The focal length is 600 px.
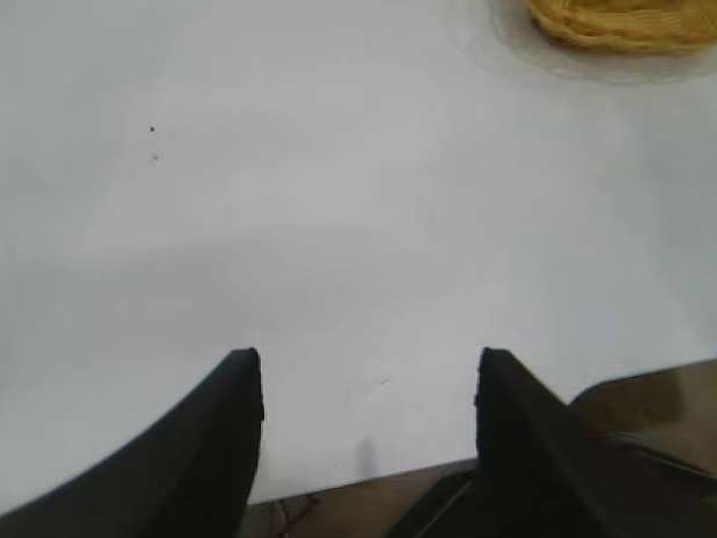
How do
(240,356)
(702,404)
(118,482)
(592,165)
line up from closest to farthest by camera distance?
(118,482) < (240,356) < (702,404) < (592,165)

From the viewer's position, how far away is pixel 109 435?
0.305 m

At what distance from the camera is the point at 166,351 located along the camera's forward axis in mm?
320

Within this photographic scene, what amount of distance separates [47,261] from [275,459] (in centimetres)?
17.3

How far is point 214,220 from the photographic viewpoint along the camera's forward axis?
1.146ft

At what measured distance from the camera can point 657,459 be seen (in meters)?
0.293

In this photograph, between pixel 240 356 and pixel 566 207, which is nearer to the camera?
pixel 240 356

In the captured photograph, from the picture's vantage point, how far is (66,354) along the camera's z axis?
0.323m

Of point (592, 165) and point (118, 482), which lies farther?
point (592, 165)

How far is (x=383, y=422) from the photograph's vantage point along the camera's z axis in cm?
30.0

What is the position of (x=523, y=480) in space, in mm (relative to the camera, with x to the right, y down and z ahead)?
(25, 32, 94)

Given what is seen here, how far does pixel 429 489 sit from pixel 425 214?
146 mm

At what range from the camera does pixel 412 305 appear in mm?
323

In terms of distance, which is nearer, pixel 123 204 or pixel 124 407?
pixel 124 407

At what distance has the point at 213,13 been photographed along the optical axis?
0.413 m

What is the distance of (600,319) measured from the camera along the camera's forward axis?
0.316 m

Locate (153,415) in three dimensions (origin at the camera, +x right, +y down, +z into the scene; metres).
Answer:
(-0.102, 0.073, 0.308)

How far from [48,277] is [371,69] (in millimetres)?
229

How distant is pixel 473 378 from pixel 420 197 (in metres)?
0.107

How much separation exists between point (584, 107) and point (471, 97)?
6.8 cm

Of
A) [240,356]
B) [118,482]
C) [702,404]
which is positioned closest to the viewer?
[118,482]

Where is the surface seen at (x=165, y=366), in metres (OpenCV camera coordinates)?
(-0.100, 0.050, 0.317)

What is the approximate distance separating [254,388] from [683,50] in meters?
0.368
